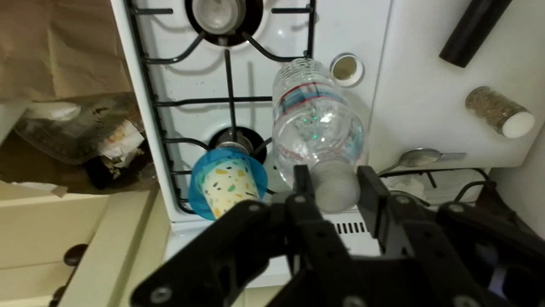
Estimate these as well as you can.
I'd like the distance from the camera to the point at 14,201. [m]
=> 1.007 metres
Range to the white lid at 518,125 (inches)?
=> 16.1 inches
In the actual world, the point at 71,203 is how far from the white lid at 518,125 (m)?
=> 1.138 metres
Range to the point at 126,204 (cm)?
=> 74.4 centimetres
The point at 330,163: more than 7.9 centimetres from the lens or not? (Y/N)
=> Y
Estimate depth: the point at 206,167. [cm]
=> 44.5 centimetres
